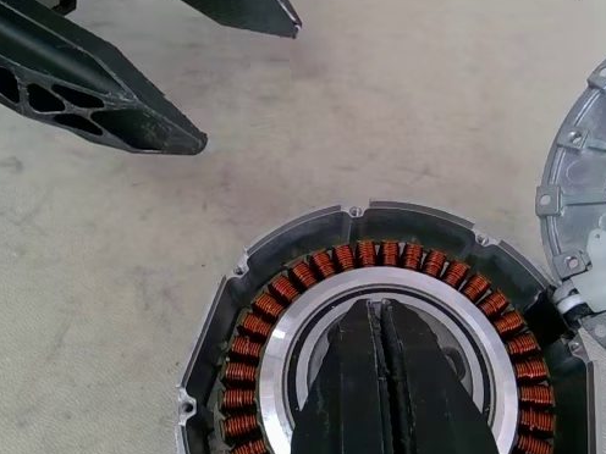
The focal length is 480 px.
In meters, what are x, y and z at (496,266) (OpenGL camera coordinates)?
(0.047, -0.010, -0.114)

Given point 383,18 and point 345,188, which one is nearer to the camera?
point 345,188

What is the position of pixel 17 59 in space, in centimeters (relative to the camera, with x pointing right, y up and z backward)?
(-5.8, 3.4, -10.0)

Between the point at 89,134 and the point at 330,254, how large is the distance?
66mm

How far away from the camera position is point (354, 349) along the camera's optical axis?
0.256 ft

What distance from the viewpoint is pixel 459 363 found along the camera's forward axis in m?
0.100

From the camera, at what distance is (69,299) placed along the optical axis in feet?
0.476

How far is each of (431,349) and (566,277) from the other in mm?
46

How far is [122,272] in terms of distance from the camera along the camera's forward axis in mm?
150

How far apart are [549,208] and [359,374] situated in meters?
0.064

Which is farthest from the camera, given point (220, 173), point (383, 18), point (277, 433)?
point (383, 18)

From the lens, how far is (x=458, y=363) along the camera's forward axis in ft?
0.327

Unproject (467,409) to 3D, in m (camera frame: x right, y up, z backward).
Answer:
(0.024, -0.026, -0.067)

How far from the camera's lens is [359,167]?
0.171 metres

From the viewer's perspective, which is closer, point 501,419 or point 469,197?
point 501,419

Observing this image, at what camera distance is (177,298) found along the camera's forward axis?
146 millimetres

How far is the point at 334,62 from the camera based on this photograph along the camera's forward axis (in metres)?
0.201

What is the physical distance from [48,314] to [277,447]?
86mm

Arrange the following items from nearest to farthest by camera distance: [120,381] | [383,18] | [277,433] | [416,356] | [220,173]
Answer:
[416,356], [277,433], [120,381], [220,173], [383,18]

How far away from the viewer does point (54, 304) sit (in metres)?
0.144

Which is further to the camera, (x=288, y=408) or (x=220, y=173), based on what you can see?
(x=220, y=173)

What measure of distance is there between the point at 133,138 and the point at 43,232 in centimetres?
6.3
